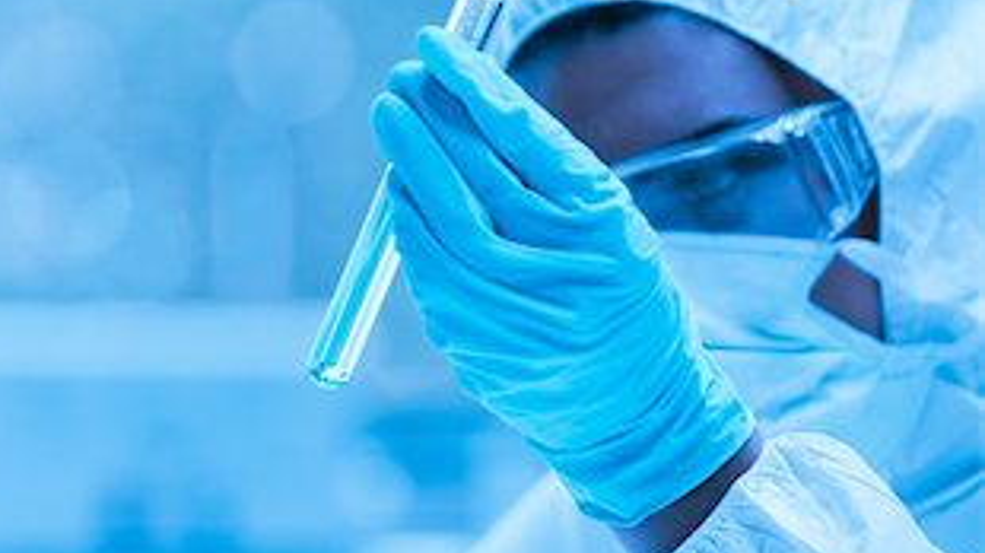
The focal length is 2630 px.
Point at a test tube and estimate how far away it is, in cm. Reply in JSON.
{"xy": [379, 227], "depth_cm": 96.6}
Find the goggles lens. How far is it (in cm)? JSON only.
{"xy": [760, 176], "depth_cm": 109.8}
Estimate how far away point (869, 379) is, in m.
1.108
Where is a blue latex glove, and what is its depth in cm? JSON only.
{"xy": [551, 290], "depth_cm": 92.8}
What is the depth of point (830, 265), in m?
1.109
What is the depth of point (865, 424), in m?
1.110
